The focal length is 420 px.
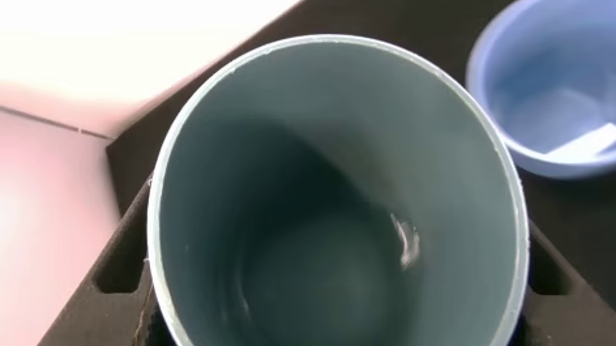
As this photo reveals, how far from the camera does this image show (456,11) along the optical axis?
30.4 centimetres

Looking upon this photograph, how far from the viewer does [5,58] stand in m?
0.339

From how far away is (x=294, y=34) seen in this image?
0.364 m

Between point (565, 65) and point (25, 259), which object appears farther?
point (25, 259)

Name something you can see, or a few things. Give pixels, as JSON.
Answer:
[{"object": "teal cup", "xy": [339, 225]}]

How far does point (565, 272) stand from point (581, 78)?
0.661ft

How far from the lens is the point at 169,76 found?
1.358 feet

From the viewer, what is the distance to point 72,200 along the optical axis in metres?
0.397

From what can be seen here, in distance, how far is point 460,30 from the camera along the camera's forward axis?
301 mm

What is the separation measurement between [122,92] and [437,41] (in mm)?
301

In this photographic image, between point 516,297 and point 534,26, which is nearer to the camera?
point 516,297

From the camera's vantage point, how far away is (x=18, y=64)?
34.8cm

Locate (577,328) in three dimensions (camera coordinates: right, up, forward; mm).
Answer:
(49, -28, 79)

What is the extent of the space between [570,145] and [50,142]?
0.441 m

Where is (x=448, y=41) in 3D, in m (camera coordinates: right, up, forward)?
(0.097, 0.092, 0.304)

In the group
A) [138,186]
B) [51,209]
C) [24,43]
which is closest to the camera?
[24,43]

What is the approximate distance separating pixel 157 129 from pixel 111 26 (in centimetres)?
11.3

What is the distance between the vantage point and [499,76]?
23.1 centimetres
